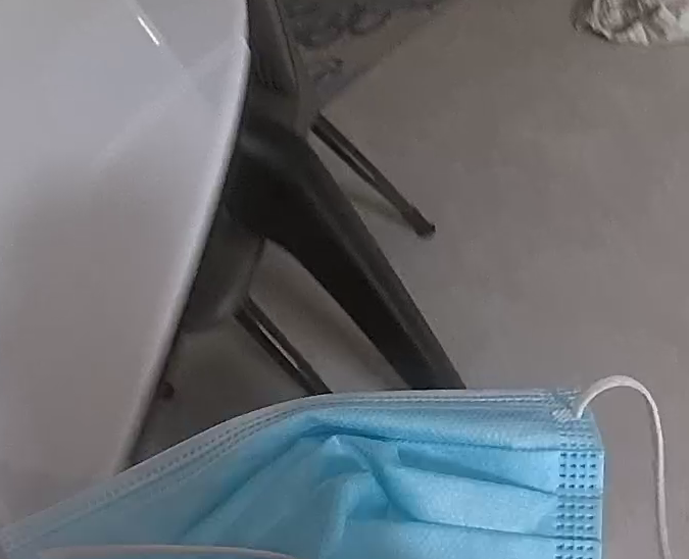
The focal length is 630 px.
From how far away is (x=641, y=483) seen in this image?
790 mm

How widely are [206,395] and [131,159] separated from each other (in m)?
0.88

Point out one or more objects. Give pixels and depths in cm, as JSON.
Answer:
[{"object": "grey chair", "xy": [276, 188], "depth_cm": 45.7}, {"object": "rag", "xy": [653, 4], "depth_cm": 125.5}, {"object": "blue face mask", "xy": [439, 514], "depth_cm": 15.2}]

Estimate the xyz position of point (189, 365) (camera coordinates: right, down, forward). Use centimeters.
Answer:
(-29.9, 16.0, 118.7)

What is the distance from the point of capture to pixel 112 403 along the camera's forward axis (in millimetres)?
221

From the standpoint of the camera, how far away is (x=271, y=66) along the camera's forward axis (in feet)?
2.57

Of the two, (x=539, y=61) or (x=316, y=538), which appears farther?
(x=539, y=61)

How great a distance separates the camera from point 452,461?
0.15 metres

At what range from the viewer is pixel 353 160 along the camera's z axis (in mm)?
1123

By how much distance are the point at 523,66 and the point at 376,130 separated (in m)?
0.37

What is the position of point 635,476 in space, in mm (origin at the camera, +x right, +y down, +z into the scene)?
(418, 262, 799)

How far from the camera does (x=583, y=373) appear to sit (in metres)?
0.92

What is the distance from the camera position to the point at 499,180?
118.7 centimetres

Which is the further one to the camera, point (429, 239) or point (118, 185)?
point (429, 239)

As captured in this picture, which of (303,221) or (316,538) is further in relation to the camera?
(303,221)

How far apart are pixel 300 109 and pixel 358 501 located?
2.396 ft

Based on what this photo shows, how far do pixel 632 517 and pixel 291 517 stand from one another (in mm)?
787

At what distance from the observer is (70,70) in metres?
0.42
